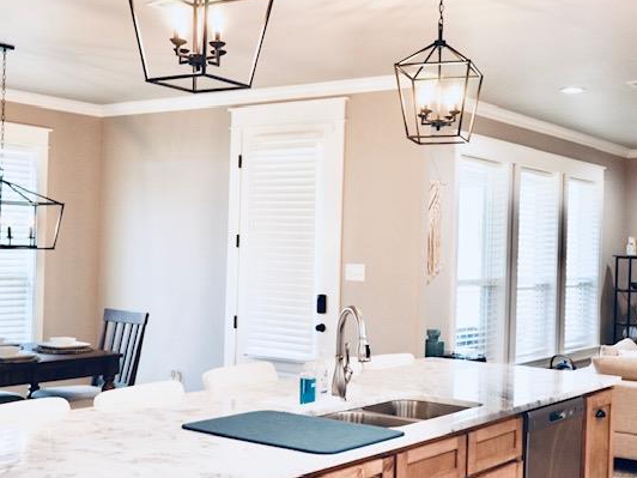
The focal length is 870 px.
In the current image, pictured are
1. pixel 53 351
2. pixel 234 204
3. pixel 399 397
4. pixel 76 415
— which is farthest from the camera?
pixel 234 204

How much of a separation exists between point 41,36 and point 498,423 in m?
3.45

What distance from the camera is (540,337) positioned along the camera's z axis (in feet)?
26.6

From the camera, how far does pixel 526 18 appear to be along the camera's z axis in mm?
4321

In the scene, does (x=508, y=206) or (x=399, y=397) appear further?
(x=508, y=206)

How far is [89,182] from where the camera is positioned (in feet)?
24.3

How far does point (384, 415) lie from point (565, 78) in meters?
3.36

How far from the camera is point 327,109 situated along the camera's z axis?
612 centimetres

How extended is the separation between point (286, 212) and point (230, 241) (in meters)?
0.58

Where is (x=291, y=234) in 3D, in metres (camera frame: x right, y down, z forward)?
(-0.20, -0.03, 6.31)

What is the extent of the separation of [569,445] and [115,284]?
186 inches

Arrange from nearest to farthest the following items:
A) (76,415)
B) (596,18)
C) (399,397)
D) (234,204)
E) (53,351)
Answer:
(76,415), (399,397), (596,18), (53,351), (234,204)

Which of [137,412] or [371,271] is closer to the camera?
[137,412]

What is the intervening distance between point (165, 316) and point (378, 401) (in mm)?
4110

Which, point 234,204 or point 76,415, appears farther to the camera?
point 234,204

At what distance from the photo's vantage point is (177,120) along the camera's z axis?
703 cm

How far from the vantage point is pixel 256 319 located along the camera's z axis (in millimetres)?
6492

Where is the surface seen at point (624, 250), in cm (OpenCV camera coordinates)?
(344, 13, 977)

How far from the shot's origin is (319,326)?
20.1 feet

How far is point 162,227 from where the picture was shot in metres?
7.15

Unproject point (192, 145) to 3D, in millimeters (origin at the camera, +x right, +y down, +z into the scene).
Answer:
(-1007, -744, 6950)

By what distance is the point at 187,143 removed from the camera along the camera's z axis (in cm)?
698

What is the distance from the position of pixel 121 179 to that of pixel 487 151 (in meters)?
3.06
